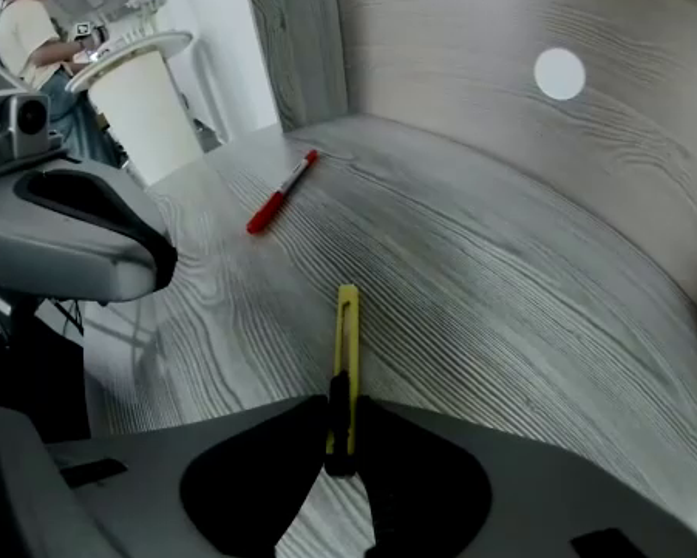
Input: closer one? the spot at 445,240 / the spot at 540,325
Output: the spot at 540,325
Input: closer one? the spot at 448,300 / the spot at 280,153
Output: the spot at 448,300
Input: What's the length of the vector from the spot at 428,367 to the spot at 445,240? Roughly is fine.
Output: 4 in
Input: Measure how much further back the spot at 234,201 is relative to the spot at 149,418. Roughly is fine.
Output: 4 in
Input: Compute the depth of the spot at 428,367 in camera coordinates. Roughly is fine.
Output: 4 in
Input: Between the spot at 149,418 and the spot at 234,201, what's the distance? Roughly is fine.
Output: 8 in
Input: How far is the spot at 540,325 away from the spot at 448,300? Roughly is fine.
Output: 2 in
